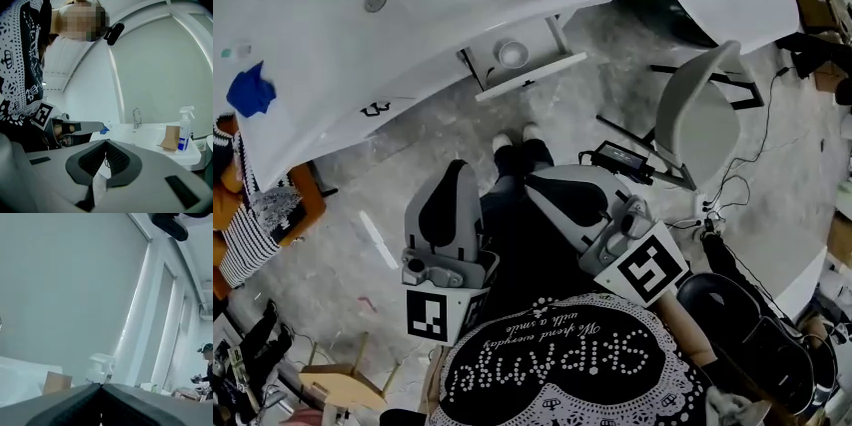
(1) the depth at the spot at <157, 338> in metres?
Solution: 2.29
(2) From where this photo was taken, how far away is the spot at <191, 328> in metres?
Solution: 3.21
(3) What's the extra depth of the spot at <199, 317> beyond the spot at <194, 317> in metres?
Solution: 0.51
